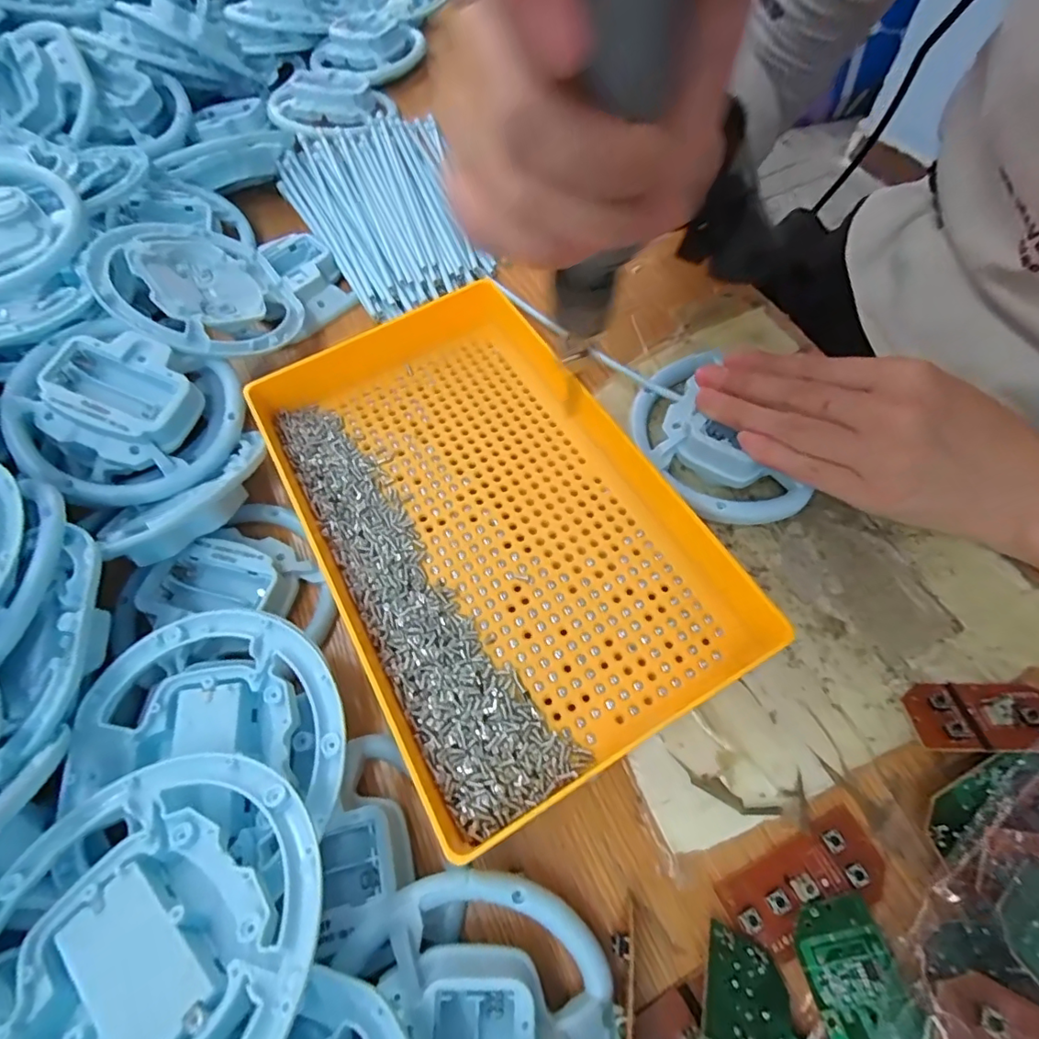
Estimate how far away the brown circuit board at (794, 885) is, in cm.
19.8
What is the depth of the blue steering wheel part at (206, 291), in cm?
31.3
